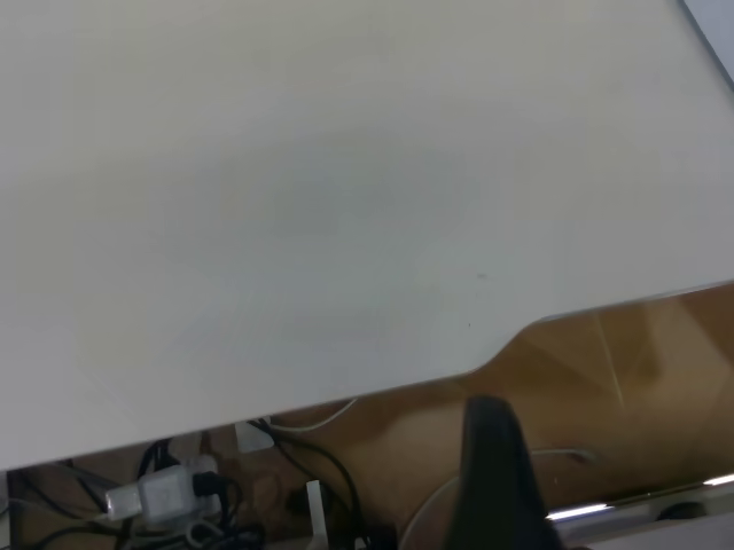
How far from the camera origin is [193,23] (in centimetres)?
48.8

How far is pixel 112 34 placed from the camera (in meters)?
0.485

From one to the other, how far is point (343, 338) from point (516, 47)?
0.234 metres

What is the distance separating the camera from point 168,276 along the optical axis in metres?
0.442

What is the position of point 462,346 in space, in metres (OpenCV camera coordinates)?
(0.054, 0.039, 0.432)

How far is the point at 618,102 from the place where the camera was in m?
0.475

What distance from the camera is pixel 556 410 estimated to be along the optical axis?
1147 millimetres

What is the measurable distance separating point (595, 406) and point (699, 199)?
754 mm

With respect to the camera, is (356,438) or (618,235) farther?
(356,438)

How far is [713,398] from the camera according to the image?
3.801 ft

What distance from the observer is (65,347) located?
431 mm

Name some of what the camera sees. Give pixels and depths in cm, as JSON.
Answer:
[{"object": "plug", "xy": [172, 493], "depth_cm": 98.8}]

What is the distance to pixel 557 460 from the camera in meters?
1.133

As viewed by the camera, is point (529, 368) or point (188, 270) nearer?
point (188, 270)

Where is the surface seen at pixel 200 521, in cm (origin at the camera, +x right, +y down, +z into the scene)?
(-26.3, 36.0, 106.6)

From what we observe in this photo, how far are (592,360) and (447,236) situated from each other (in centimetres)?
79.4

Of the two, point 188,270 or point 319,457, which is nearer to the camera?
point 188,270

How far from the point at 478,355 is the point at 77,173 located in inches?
11.12
